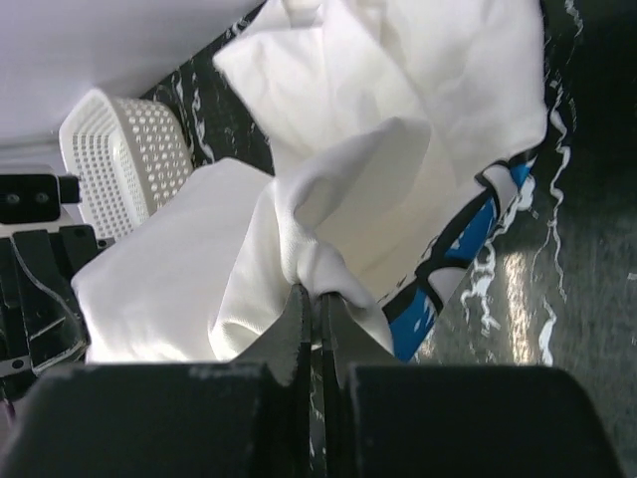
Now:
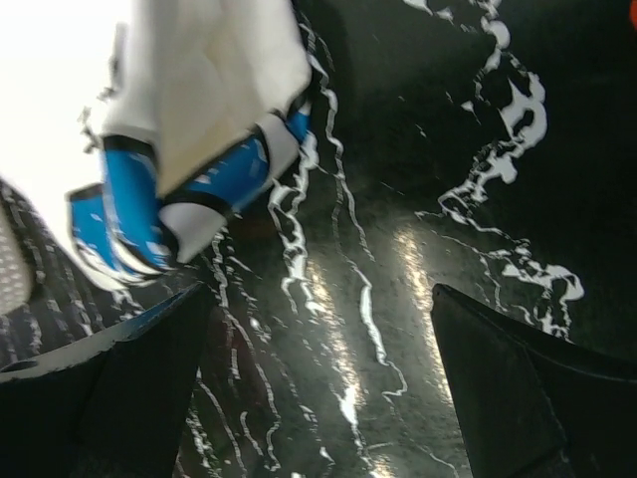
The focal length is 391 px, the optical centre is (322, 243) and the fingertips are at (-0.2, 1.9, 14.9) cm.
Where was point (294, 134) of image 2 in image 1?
[515, 181]
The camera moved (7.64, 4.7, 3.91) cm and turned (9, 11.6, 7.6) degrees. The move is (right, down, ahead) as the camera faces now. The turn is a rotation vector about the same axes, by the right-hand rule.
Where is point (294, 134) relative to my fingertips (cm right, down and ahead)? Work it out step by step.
Match in image 1: (515, 181)
Lens distortion: small
Corrected for the turn = (515, 181) rotated by (-9, -11.6, -7.6) degrees = (417, 227)
Parallax in x = 417 - 294 = 123 px
Pixels from centre = 417 - 322 = 95 px
Depth = (focal length * move right - pixels from centre * move ahead) / parallax = (391 * 7.64 - 95 * 3.91) / 123 = (2987.24 - 371.45) / 123 = 2615.79 / 123 = 21.3 cm
Right of the camera = (x - centre x) * depth / focal length = (294 - 322) * 21.3 / 391 = -1.5 cm
Down from the camera = (y - centre y) * depth / focal length = (134 - 243) * 21.3 / 391 = -5.9 cm
From the fingertips = (right, down, depth) - fingertips = (-1.5, -5.9, 21.3) - (-0.2, 1.9, 14.9) = (-1.3, -7.8, 6.4) cm
Between the fingers? no
